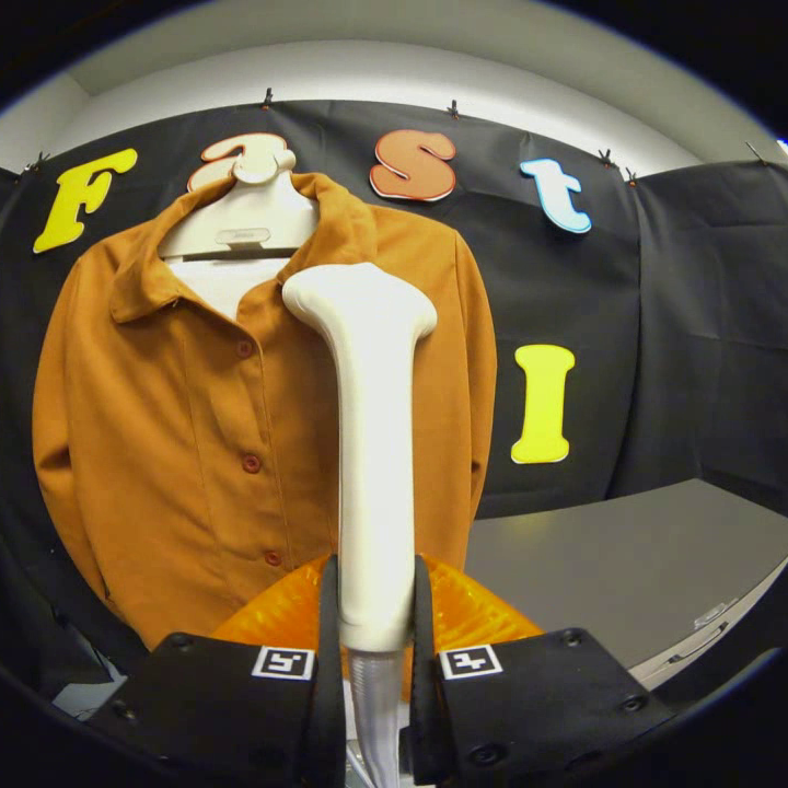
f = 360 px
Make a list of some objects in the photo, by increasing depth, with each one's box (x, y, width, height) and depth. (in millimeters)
- orange button-up shirt: [33, 174, 463, 473]; 255 mm
- white clothes hanger: [158, 150, 160, 113]; 264 mm
- orange letter: [370, 129, 86, 72]; 639 mm
- blue letter: [520, 159, 71, 75]; 685 mm
- yellow letter: [511, 345, 64, 119]; 774 mm

